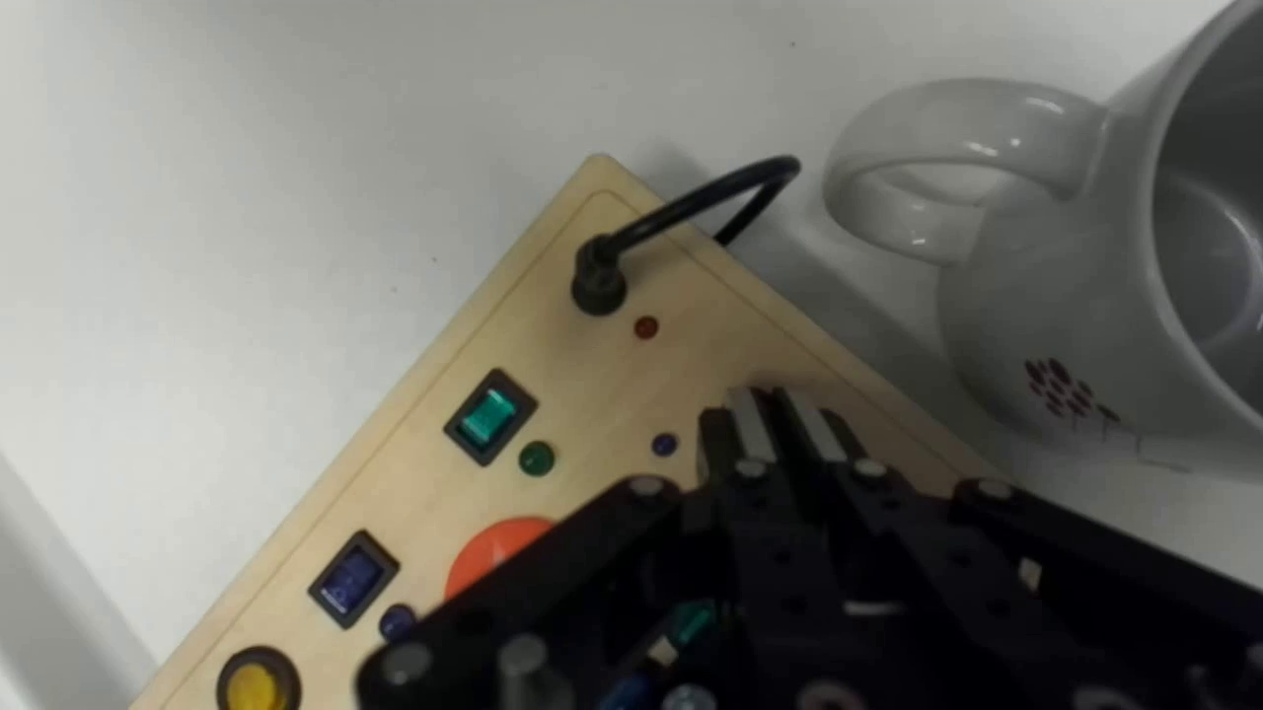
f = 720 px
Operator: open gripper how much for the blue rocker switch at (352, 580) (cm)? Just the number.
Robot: 1.4
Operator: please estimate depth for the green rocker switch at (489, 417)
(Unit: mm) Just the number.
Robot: 175
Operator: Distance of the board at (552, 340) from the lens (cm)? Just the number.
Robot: 17.4
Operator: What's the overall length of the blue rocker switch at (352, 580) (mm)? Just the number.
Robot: 21
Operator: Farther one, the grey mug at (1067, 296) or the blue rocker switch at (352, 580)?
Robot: blue rocker switch
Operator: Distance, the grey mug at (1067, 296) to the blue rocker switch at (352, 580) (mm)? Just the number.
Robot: 166
